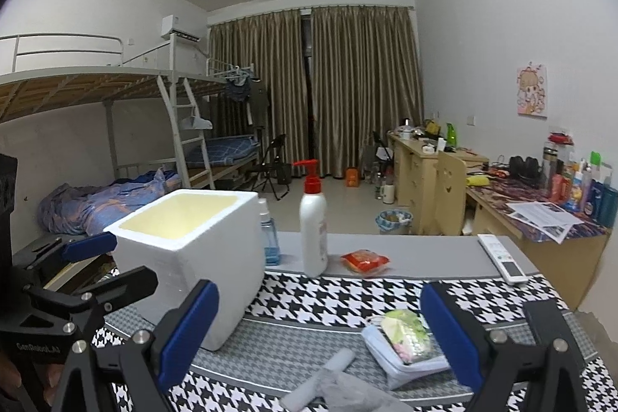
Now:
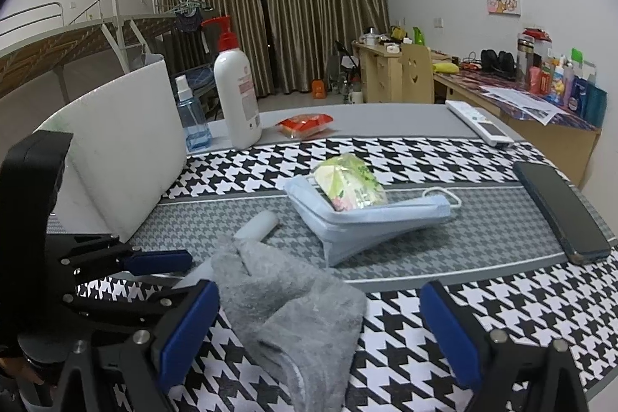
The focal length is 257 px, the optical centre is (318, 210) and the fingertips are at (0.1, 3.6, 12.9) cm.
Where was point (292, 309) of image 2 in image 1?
out of view
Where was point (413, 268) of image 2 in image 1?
[442, 392]
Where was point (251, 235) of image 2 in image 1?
[338, 366]
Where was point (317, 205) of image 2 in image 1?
[389, 355]
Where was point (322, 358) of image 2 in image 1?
out of view
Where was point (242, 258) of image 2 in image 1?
[339, 386]
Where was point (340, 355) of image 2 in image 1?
out of view
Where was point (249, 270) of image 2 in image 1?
[345, 395]
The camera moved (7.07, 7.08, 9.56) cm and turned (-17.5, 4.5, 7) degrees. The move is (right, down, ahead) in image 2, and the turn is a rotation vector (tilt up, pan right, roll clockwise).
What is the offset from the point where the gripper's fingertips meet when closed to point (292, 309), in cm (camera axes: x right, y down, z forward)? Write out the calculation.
In image 1: out of view, so can't triangulate
Depth ≈ 14.2 cm
Right of the camera ≈ -1.6 cm
Down from the camera ≈ 5.8 cm
From the fingertips = (right, down, depth) - fingertips = (-1.6, 5.8, 14.2) - (0.1, 3.6, 12.9) = (-1.7, 2.2, 1.3) cm
If I closed now, would that point be between the fingertips? no
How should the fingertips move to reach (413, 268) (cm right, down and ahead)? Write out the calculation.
In image 1: (442, 392)
Lens distortion: too large to triangulate
Depth ≈ 17.2 cm
Right of the camera ≈ 6.8 cm
Down from the camera ≈ 4.2 cm
From the fingertips = (right, down, depth) - fingertips = (6.8, 4.2, 17.2) - (0.1, 3.6, 12.9) = (6.7, 0.6, 4.3) cm
If I closed now, would that point be between the fingertips? no
